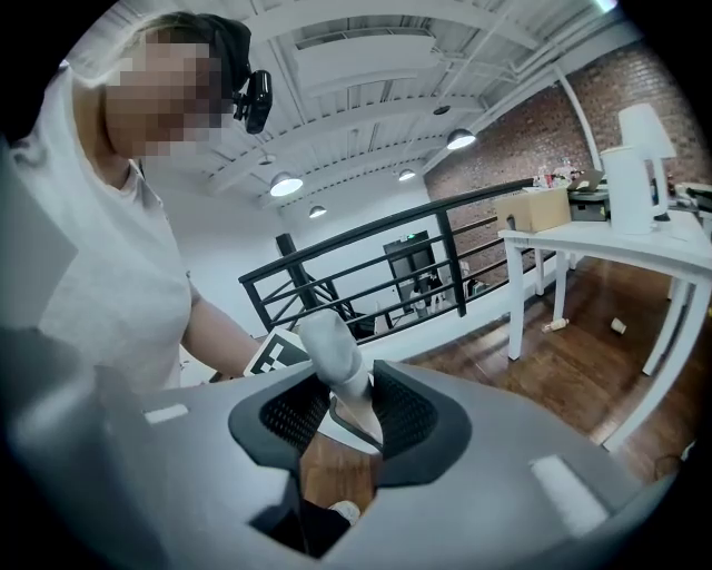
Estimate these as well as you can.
**How far are pixel (251, 223) and pixel (356, 212) from each other? (Unit: m) Digits only.**
3.55

**Estimate how far from the lens pixel (236, 219) is. (Unit: m) Digits only.**
3.03

**how much further is pixel (251, 223) than pixel (217, 258) from the cam
(Unit: m) Digits only.**
1.31

**Work out how much farther pixel (356, 212) lies from the camera than pixel (359, 232) does. (Unit: m) Digits only.**
4.81

**What depth would a depth sensor at the camera report for pixel (310, 224)? (Unit: m) Digits only.**
5.81

**Where along the depth axis is pixel (427, 190), counting from the camera? (Unit: m) Digits only.**
5.94

**Work out how far pixel (217, 258) is from pixel (236, 219). (Unit: m) Digits only.**
1.17

